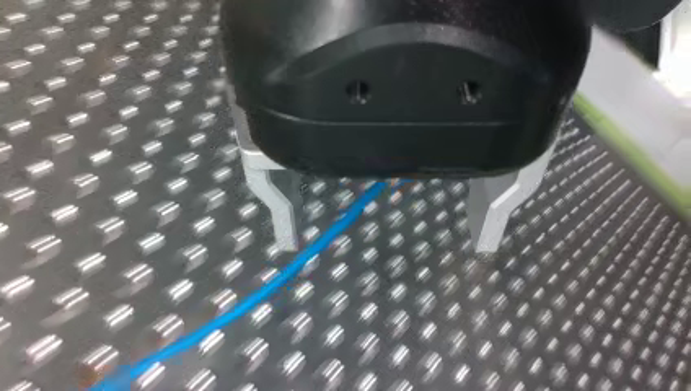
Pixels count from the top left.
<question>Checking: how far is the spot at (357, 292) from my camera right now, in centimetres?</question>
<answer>19.8 cm</answer>
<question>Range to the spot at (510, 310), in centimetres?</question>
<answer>23.6 cm</answer>
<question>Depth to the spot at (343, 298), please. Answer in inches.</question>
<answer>7.6 in</answer>
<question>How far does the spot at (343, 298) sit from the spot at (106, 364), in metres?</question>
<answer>0.085 m</answer>
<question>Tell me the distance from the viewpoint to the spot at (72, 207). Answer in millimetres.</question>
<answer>164 mm</answer>
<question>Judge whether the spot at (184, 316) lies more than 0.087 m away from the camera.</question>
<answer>yes</answer>
